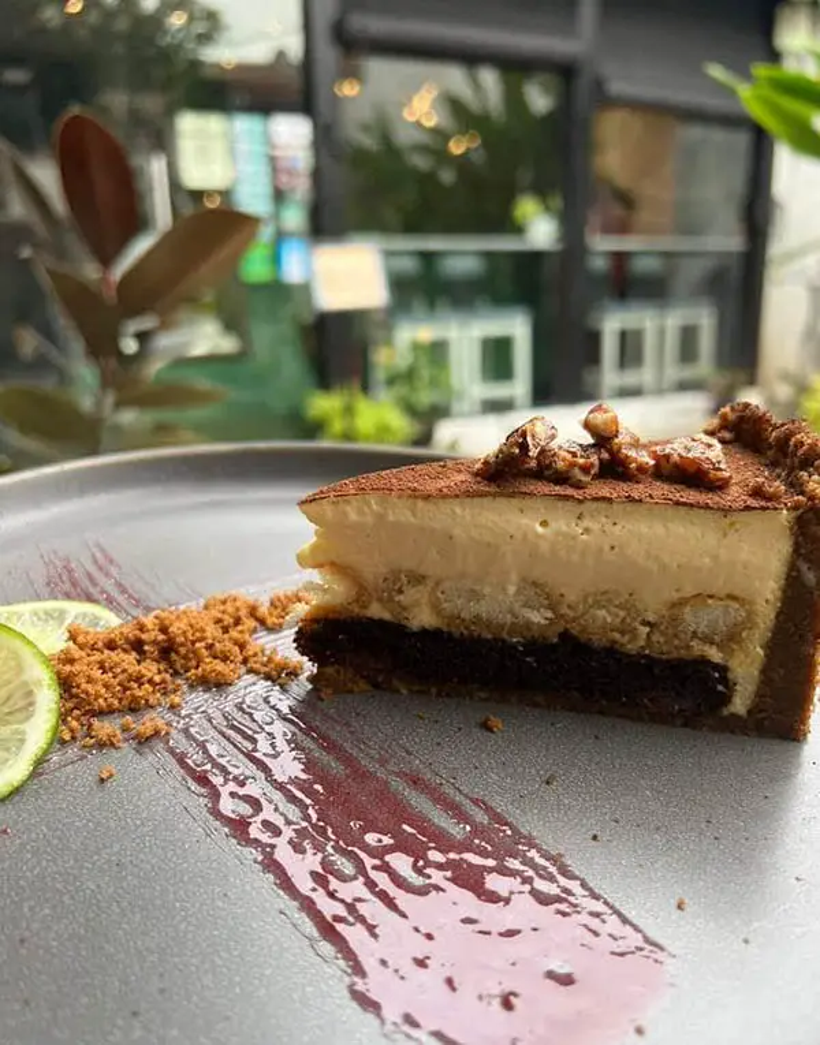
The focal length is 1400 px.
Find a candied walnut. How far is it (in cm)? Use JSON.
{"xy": [518, 450], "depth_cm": 28.1}
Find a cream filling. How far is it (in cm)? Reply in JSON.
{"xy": [562, 573], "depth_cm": 28.3}
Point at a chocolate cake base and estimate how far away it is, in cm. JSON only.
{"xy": [522, 671], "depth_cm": 29.0}
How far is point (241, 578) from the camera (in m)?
0.331
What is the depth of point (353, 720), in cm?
28.1
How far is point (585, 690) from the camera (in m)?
0.288
